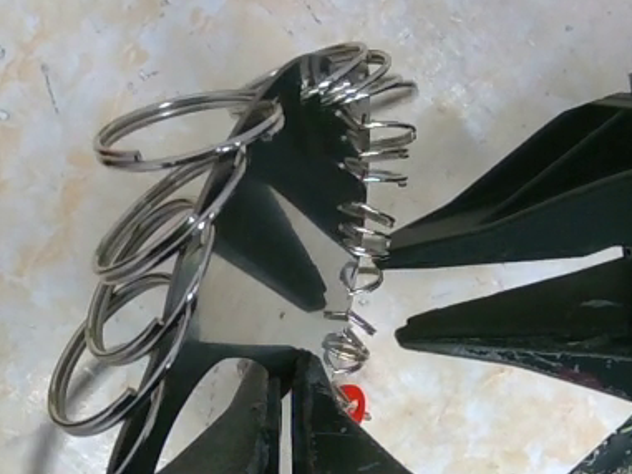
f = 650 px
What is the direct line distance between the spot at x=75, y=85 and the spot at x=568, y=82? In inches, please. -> ~8.0 inches
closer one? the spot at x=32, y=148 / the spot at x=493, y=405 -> the spot at x=32, y=148
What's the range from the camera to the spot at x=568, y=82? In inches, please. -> ~11.1 inches
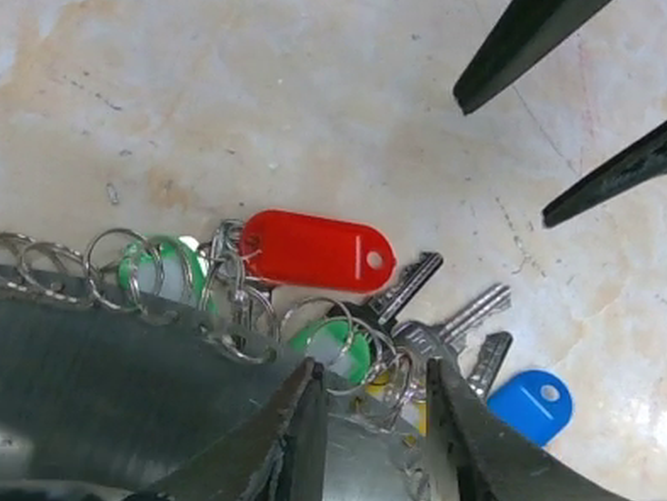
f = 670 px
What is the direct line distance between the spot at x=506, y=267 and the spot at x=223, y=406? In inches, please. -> ~4.2 inches
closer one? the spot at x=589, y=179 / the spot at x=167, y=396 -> the spot at x=589, y=179
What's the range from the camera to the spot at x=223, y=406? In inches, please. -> ~7.3 inches
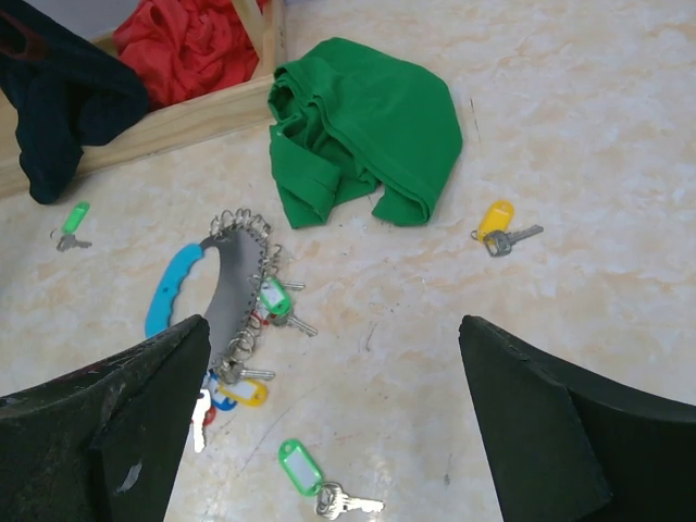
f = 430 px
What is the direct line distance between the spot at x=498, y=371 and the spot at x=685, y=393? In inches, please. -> ~11.1 inches
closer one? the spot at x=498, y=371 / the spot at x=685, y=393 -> the spot at x=498, y=371
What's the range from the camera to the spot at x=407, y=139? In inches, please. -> ~17.0 inches
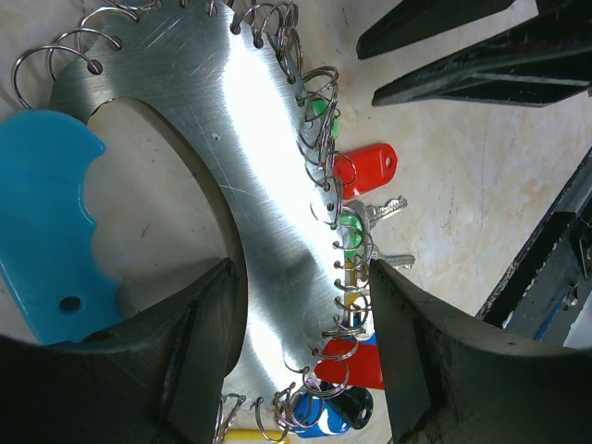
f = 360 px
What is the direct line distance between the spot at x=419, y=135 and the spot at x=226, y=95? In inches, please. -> ~4.8 inches
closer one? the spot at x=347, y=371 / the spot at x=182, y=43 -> the spot at x=182, y=43
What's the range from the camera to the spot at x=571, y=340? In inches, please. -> ~15.5 inches
